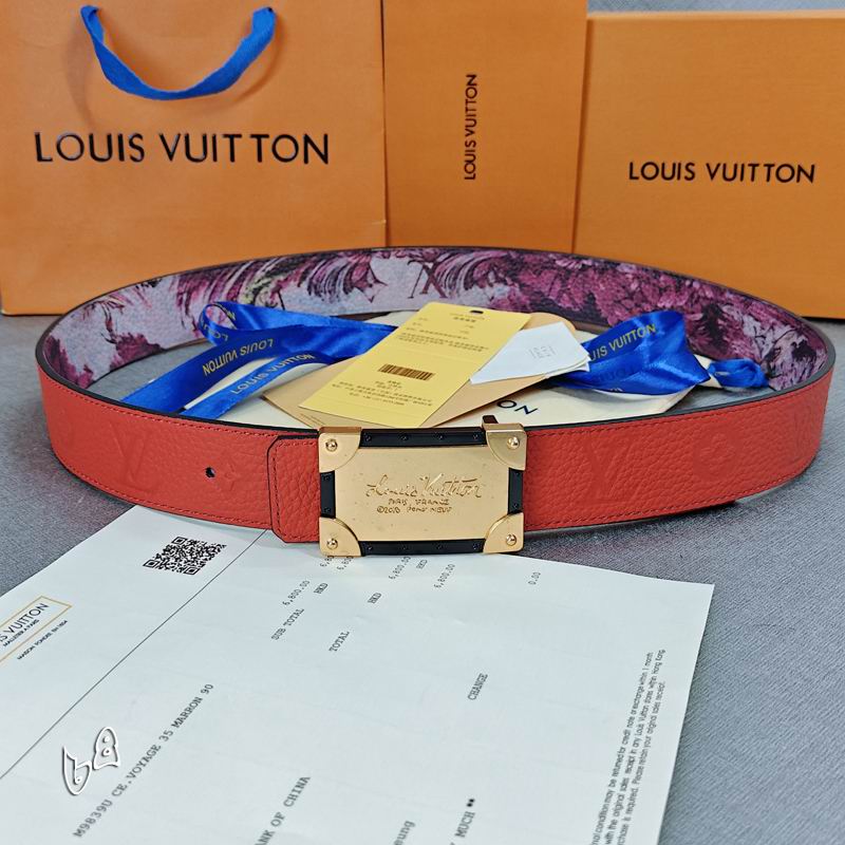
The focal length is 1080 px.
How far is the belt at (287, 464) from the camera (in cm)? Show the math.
Endpoints: (39, 395), (836, 365)
Real size ~ 36.6 cm
Size in the image = sqrt((836 - 39)**2 + (395 - 365)**2) = 798 px
Distance = focal length * real size / size in the image = 1080 * 36.6 / 798 = 49.5 cm
